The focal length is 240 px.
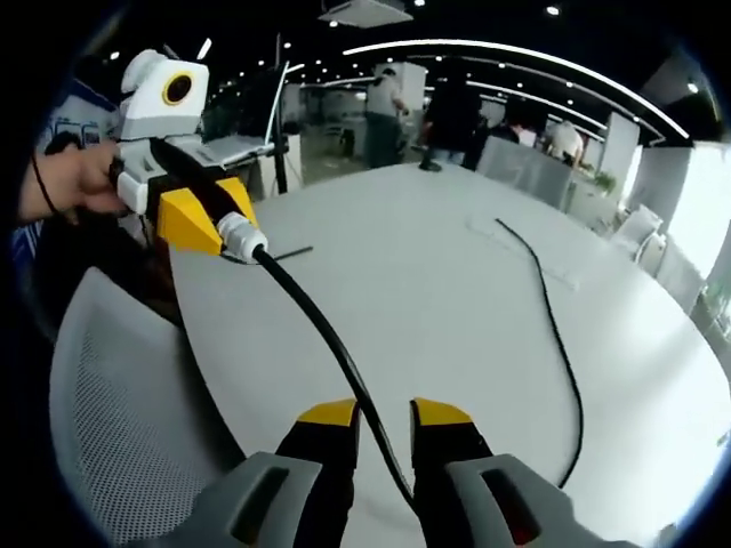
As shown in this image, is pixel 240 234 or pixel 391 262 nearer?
pixel 240 234

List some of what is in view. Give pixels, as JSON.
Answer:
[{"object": "mesh chair", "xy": [127, 434]}, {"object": "cable", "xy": [321, 325]}]

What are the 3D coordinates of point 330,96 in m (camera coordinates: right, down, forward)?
(-0.914, -3.737, 3.705)

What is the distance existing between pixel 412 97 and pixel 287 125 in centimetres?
261.5

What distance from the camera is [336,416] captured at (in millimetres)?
83

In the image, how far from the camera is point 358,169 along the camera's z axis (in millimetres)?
3275

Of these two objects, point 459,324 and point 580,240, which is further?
point 580,240

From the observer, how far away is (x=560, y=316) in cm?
33.2

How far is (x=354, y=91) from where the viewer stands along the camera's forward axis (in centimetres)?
354.7

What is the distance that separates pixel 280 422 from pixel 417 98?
142.40 inches

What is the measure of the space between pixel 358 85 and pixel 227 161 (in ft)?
15.448

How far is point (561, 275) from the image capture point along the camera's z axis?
1.395ft

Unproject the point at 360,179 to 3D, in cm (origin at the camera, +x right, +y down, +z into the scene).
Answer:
(-5.2, -33.9, 73.9)

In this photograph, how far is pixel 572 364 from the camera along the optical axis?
0.845 ft

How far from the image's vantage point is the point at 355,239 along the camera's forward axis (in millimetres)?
457

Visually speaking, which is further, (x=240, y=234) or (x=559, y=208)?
(x=559, y=208)

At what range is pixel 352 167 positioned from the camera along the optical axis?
11.024ft

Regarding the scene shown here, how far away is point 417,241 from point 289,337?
0.304m
